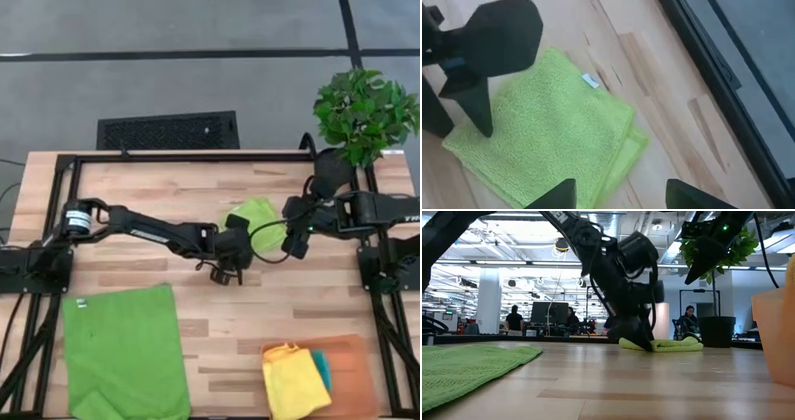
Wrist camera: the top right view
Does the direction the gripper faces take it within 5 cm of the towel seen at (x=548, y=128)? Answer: nope
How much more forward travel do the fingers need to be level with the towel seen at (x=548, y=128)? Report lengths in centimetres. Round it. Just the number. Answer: 17
